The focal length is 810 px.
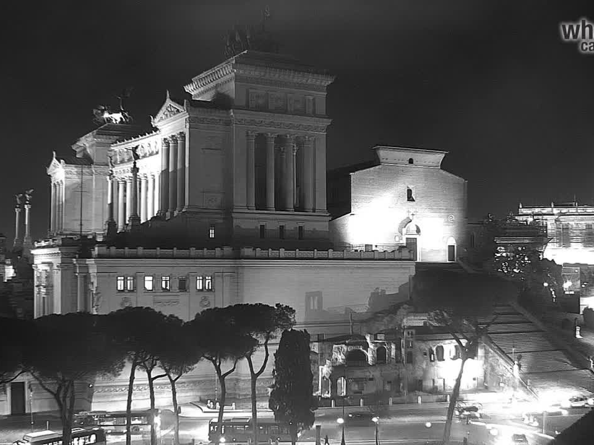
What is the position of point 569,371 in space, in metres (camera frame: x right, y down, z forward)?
(23.97, 13.10, 72.00)

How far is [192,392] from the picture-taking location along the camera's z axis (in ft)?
225

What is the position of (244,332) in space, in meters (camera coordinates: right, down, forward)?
(-3.86, 8.05, 59.01)

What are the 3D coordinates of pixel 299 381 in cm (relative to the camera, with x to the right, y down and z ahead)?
(14, 1051, 5368)

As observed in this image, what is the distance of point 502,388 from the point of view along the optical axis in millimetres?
71020

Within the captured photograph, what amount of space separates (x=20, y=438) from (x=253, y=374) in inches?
664

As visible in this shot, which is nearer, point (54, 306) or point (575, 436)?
point (575, 436)

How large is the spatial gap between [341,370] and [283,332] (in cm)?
1410

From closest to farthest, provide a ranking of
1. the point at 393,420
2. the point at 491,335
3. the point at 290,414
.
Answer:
the point at 290,414, the point at 393,420, the point at 491,335

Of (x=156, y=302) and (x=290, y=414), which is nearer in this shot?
(x=290, y=414)

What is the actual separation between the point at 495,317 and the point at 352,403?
17595 millimetres

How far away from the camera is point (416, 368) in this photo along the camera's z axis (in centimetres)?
7088

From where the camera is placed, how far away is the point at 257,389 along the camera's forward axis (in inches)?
2766

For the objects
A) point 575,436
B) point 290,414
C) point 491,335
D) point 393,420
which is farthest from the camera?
point 491,335

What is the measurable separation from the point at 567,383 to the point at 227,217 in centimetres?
3451

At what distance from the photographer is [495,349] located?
7251cm

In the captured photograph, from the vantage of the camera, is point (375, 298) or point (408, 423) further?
point (375, 298)

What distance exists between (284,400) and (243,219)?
95.3 ft

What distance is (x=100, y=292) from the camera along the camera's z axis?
66.5m

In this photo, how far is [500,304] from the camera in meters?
80.1

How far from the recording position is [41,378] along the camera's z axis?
52652 millimetres

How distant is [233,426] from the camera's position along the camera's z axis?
179 ft

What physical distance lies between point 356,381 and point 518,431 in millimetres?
15440
